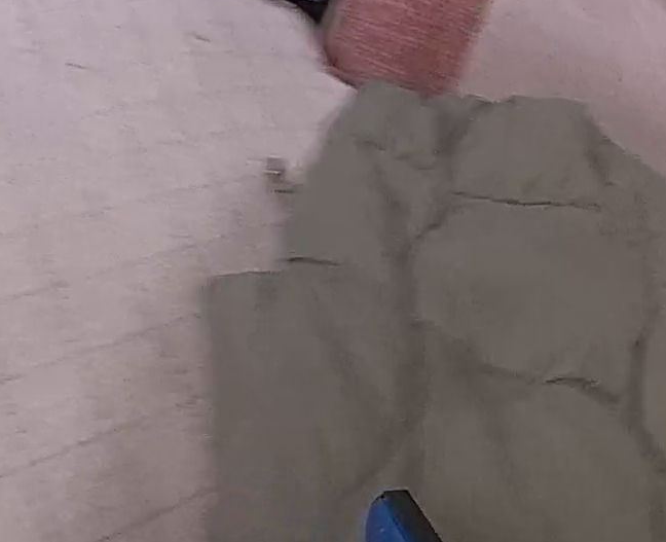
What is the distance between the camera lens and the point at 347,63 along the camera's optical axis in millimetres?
507

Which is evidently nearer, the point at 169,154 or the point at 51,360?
the point at 51,360

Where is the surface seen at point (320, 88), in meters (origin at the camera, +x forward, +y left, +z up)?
(0.454, 0.005, 0.133)

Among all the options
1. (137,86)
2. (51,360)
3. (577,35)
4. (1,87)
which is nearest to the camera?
(51,360)

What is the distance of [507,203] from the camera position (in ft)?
0.815

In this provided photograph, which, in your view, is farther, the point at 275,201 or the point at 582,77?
the point at 582,77

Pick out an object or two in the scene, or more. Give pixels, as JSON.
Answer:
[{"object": "grey-green quilted jacket", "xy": [571, 405]}]

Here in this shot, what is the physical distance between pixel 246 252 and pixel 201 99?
123 mm

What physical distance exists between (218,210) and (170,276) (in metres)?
0.055

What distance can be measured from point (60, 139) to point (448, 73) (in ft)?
1.016

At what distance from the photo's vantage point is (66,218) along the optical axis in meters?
0.271

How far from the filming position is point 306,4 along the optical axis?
520 mm

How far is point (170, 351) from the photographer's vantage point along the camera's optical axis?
0.823 feet

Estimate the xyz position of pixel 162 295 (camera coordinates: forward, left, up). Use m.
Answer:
(0.268, 0.073, -0.010)

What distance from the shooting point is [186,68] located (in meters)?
0.387

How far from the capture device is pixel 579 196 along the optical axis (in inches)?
9.90

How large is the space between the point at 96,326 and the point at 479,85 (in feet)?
1.204

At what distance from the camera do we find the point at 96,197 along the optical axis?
0.941ft
